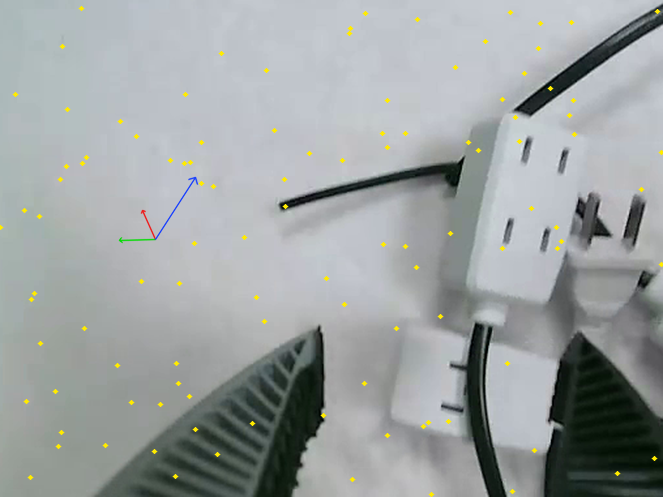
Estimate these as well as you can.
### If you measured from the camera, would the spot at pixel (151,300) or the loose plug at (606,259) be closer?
the loose plug at (606,259)

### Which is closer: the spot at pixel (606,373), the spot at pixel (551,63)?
the spot at pixel (606,373)

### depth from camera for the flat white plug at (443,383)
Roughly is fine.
16 cm

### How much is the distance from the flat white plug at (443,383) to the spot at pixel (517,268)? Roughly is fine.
4 cm

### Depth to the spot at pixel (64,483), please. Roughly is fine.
21 cm

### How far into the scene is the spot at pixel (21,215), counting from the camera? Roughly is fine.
20 cm

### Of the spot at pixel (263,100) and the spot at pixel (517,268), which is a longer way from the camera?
the spot at pixel (263,100)

